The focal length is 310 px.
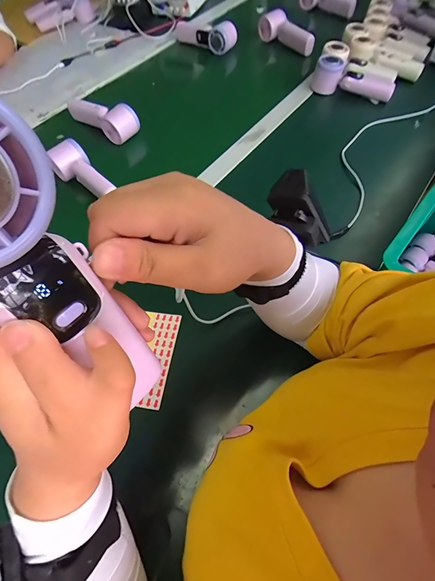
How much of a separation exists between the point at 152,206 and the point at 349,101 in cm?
74.6

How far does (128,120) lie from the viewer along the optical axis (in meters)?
0.591

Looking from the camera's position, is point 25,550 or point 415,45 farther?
point 415,45

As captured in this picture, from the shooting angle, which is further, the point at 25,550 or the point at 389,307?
the point at 389,307

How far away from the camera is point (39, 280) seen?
0.470 ft

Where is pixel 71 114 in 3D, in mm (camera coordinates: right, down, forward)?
(-311, -374, 652)

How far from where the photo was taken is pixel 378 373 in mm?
226

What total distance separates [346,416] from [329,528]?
6.9cm

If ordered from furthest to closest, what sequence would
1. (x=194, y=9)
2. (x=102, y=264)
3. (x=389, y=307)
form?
(x=194, y=9)
(x=389, y=307)
(x=102, y=264)

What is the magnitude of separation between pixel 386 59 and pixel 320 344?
0.741 m

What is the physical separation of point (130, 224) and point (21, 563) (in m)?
0.187

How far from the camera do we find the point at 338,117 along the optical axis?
2.507ft

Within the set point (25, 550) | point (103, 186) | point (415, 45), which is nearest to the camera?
point (25, 550)

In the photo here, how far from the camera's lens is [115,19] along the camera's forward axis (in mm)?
918

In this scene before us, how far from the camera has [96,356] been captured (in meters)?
0.126

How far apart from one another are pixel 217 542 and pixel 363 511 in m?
0.096

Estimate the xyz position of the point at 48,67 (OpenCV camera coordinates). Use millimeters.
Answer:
(-434, -571, 787)

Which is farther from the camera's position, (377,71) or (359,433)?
(377,71)

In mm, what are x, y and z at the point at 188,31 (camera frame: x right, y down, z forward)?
(-78, -697, 827)

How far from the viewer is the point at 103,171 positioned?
680 millimetres

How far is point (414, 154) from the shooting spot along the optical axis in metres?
0.660

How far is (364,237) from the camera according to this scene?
0.476 m

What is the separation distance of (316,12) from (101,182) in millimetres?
965
